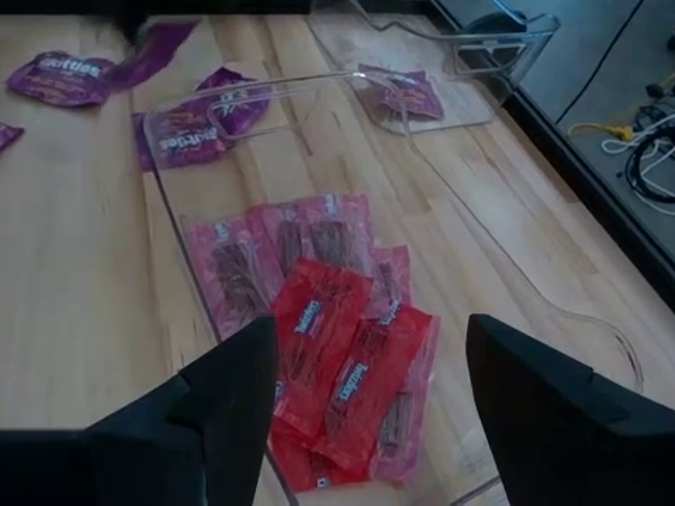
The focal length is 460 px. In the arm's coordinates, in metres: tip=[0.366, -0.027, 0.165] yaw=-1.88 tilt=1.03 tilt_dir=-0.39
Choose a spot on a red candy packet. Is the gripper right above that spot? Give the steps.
Red candy packet: at (322, 297)
Spot straight below the gripper: (298, 488)
Gap right in the picture ≈ 0.011 m
Gap up in the picture ≈ 0.110 m
Picture right, in the arm's axes = (cos(yaw), sin(yaw)) = (cos(-1.88), sin(-1.88)) = (-0.304, -0.953)
Picture up, in the arm's axes = (-sin(yaw), cos(yaw)) = (0.953, -0.304)
Move = gap right * picture right + gap up * picture up = 0.011 * (-0.304, -0.953) + 0.110 * (0.953, -0.304) = (0.101, -0.044) m
Target = tip + move = (0.366, -0.027) + (0.101, -0.044) = (0.467, -0.071) m
Distance to move = sqrt(0.101^2 + (-0.044)^2) = 0.110 m
Lined up (within 0.02 m)? 0.110 >= 0.02, so no
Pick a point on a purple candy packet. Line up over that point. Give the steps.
Purple candy packet: at (422, 104)
Spot straight below the gripper: (298, 488)
Gap right in the picture ≈ 0.119 m
Gap up in the picture ≈ 0.364 m
Picture right, in the arm's axes = (cos(yaw), sin(yaw)) = (cos(-1.88), sin(-1.88)) = (-0.304, -0.953)
Picture up, in the arm's axes = (-sin(yaw), cos(yaw)) = (0.953, -0.304)
Move = gap right * picture right + gap up * picture up = 0.119 * (-0.304, -0.953) + 0.364 * (0.953, -0.304) = (0.311, -0.224) m
Target = tip + move = (0.366, -0.027) + (0.311, -0.224) = (0.677, -0.251) m
Distance to move = sqrt(0.311^2 + (-0.224)^2) = 0.383 m
Lined up already (within 0.02 m)? 0.383 >= 0.02, so no
